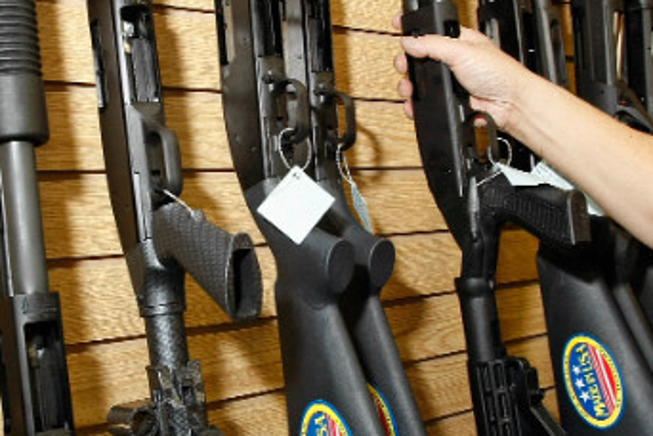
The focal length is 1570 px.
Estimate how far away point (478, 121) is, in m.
1.229
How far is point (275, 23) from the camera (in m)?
1.126
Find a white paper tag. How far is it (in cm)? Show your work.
Location: (296, 205)
Edge pixels: (277, 228), (314, 182)
Size in the image = √((314 − 277)² + (228 − 182)²) = 59 px
Physical size ≈ 3.9 cm
Depth = focal length × physical size / size in the image = 1570 × 3.9 / 59 = 103.8 cm
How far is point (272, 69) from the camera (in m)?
1.107
